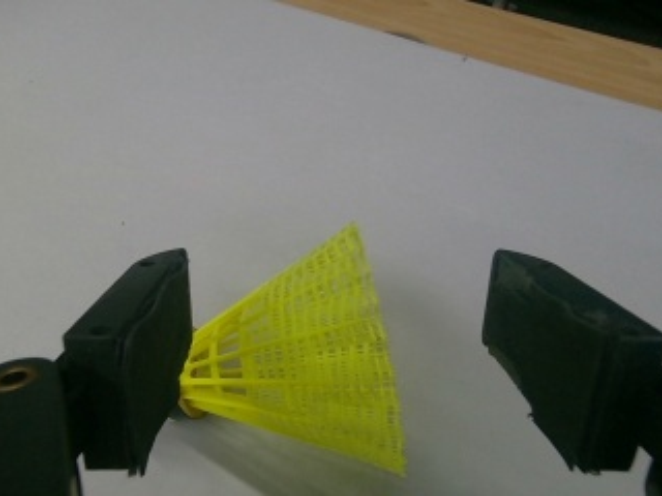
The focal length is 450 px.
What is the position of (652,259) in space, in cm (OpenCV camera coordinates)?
(12.2, 0.4, 17.9)

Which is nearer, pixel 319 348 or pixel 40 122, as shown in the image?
pixel 319 348

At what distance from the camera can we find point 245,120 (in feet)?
0.713

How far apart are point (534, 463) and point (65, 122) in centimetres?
24.1

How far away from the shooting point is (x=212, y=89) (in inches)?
9.07

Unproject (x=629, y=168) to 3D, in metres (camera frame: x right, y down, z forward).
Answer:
(0.131, -0.035, 0.206)

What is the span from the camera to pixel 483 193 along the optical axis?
0.640ft

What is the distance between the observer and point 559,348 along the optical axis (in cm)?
7.7

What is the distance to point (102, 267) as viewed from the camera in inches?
6.58

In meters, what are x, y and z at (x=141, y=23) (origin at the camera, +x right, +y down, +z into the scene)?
(-0.116, -0.137, 0.265)

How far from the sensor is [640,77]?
0.913 ft

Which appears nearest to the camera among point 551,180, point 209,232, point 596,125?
point 209,232

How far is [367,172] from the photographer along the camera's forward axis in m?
0.200

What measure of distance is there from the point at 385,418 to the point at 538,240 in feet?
0.381

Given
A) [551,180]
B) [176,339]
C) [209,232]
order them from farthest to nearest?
[551,180] > [209,232] > [176,339]

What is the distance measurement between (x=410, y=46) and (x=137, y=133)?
6.20 inches

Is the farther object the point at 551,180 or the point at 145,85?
the point at 145,85

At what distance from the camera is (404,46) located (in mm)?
258

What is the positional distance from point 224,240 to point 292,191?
37mm

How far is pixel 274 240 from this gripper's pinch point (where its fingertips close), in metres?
0.069

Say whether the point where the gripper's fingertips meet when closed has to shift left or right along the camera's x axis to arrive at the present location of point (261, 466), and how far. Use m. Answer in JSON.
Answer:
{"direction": "left", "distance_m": 0.021}

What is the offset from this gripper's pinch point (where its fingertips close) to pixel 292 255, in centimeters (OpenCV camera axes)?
(-1.6, -0.4, 6.1)

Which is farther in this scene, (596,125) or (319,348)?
(596,125)

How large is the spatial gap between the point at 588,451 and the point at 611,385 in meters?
0.012

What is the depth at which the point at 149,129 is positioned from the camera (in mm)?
212

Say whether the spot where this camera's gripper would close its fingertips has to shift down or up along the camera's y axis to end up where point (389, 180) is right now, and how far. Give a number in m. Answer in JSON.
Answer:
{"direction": "up", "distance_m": 0.036}

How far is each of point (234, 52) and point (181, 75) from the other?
3.4cm
